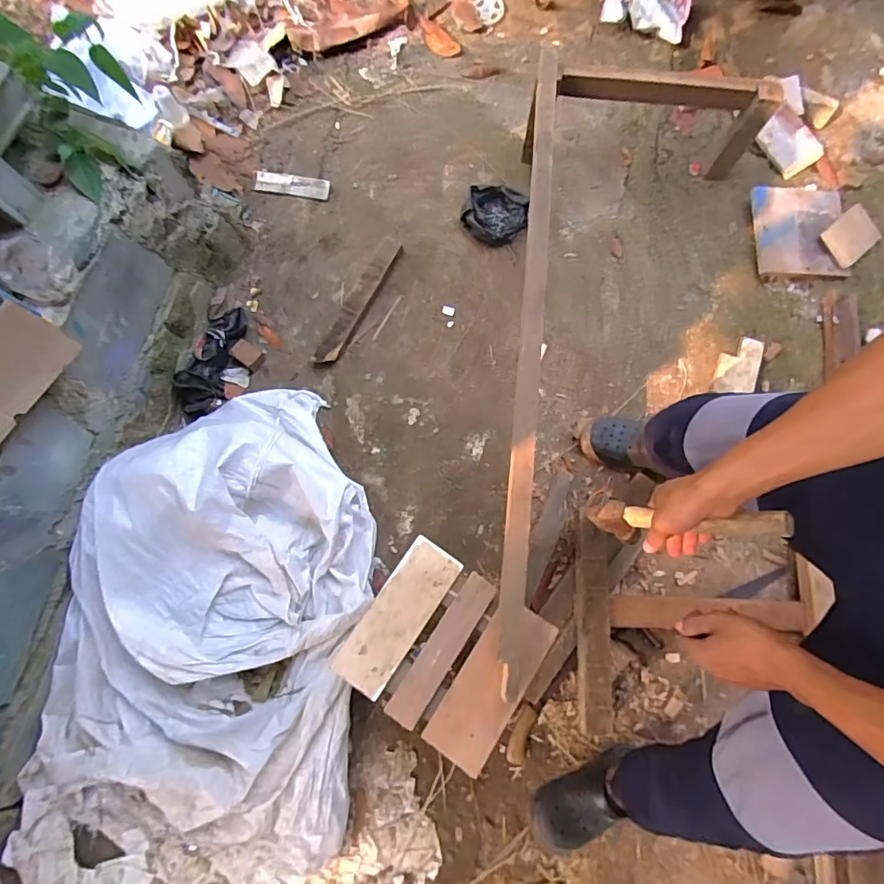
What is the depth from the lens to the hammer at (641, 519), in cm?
57.3
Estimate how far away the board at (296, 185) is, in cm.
135.2
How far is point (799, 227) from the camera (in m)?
1.379
